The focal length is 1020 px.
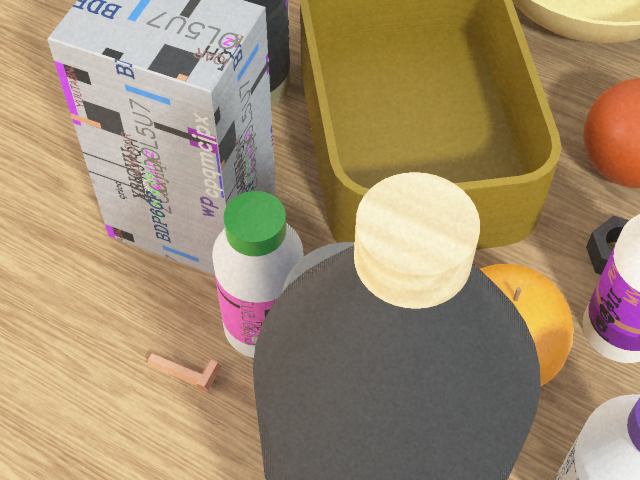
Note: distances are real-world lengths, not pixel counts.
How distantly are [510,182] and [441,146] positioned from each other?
3.91 inches

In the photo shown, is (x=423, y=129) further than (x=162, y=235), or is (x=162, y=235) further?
(x=423, y=129)

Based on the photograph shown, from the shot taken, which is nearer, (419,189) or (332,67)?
(419,189)

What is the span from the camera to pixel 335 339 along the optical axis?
27.1 centimetres

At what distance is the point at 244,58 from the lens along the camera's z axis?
481 mm

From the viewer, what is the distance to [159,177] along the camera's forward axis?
21.00 inches

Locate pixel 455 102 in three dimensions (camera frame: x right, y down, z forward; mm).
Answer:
(89, -91, 669)

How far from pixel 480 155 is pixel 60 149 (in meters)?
0.27

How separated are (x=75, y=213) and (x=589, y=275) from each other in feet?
1.02

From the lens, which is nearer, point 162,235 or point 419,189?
point 419,189

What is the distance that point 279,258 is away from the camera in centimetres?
50.2

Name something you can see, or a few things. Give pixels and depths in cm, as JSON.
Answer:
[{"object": "bin", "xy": [428, 106], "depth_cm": 66.7}, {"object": "box", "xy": [169, 115], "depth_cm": 48.3}]

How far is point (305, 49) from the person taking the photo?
24.93 inches

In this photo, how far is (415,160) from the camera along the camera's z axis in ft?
2.11

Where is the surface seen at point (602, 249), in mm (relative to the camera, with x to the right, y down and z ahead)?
(164, 6, 590)

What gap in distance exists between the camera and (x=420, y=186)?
251 mm

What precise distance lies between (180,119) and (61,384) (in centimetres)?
17.6

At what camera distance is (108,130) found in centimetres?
51.6
